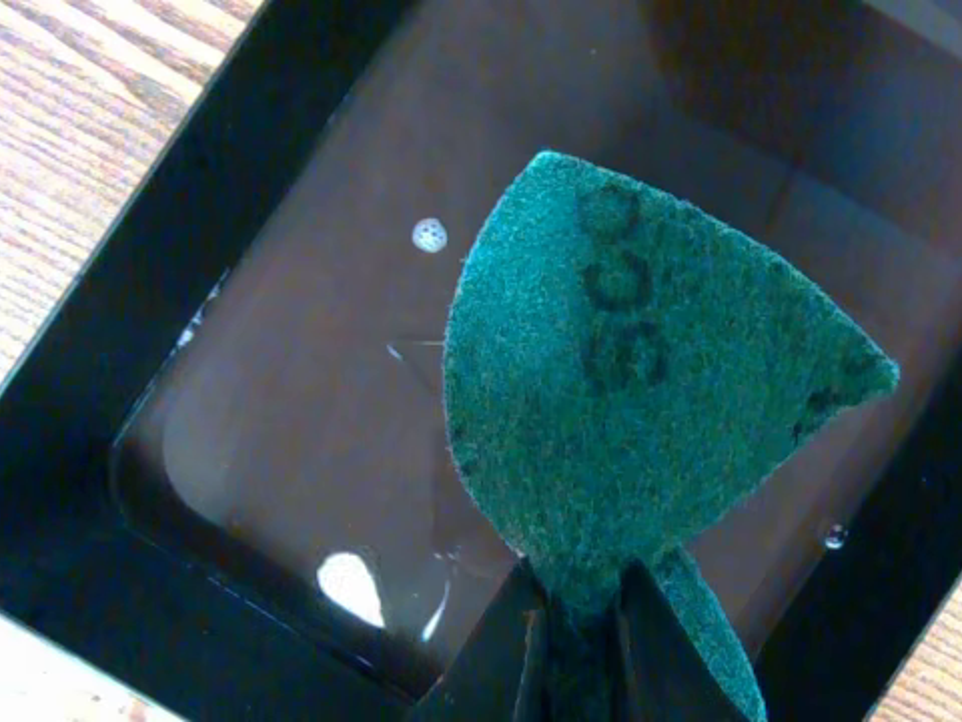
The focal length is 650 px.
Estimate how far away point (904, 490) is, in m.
0.170
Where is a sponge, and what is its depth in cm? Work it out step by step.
Pixel: (656, 359)
Endpoints: (517, 549), (738, 233)
Size in the image = √((738 - 517)² + (549 - 233)²) = 386 px
Real size ≈ 5.1 cm
Depth = focal length · real size / size in the image = 650 · 5.1 / 386 = 8.6 cm
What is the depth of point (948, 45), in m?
0.174
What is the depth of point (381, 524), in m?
0.170
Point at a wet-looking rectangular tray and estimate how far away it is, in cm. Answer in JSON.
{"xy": [215, 520], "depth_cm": 16.7}
